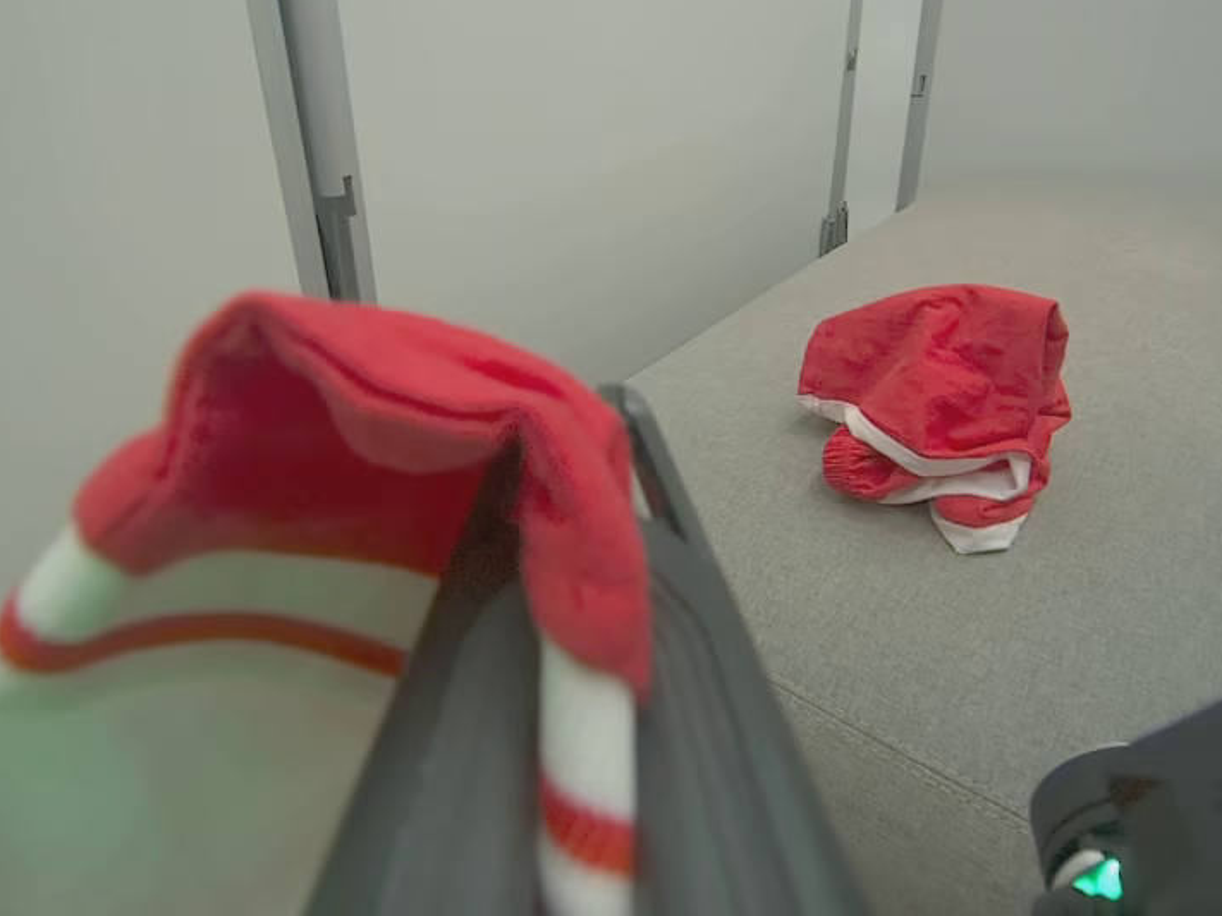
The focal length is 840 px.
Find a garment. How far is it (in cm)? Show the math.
Location: (934, 365)
Edges: (928, 287), (944, 535)
Size in pixels = sqrt((944 - 928)^2 + (535 - 287)^2) = 249 px
Real size ≈ 14.3 cm
Depth = focal length * real size / size in pixels = 840 * 14.3 / 249 = 48.2 cm
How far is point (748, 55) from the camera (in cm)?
118.7
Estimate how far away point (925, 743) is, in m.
0.38
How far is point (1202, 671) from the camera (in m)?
0.38
